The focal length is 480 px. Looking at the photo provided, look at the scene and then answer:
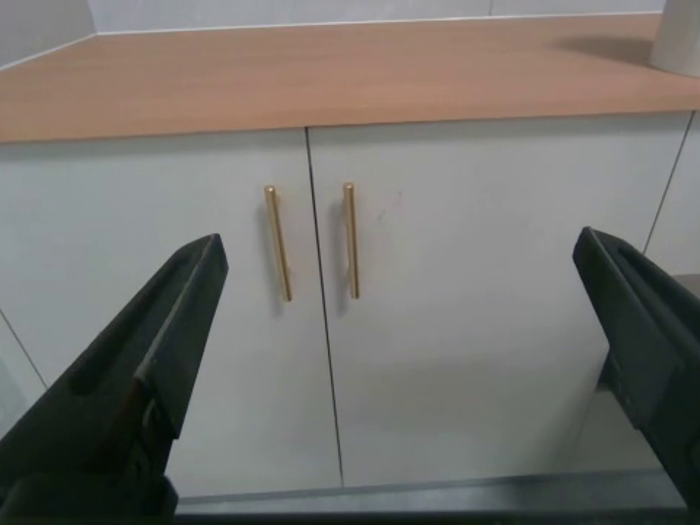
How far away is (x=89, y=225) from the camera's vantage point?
1.694 feet

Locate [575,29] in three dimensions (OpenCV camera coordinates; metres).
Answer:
(0.380, -0.392, 0.793)

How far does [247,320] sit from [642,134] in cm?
49.4

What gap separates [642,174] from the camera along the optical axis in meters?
0.515

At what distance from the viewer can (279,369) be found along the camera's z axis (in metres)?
0.654

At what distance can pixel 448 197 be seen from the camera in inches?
20.40

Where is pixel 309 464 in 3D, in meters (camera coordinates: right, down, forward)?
(-0.067, 0.335, 0.786)

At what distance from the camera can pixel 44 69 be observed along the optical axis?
0.628 metres

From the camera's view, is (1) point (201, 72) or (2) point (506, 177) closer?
(2) point (506, 177)

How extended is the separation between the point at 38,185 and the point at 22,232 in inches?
2.57

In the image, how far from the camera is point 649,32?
74.5 cm

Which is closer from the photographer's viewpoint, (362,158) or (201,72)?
(362,158)

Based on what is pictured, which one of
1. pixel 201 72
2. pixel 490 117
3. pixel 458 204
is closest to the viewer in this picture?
pixel 490 117

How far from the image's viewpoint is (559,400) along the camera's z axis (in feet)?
2.379

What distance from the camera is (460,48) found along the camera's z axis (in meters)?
0.682

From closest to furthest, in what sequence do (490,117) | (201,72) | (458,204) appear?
1. (490,117)
2. (458,204)
3. (201,72)

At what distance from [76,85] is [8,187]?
0.468 ft

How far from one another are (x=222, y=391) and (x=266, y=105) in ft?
1.335

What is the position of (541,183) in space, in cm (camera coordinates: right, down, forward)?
(20.9, -8.6, 51.4)

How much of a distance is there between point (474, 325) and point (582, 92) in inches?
12.06

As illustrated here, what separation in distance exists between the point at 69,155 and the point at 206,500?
710mm

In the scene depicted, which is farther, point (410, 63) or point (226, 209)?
point (410, 63)

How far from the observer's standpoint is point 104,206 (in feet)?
1.655
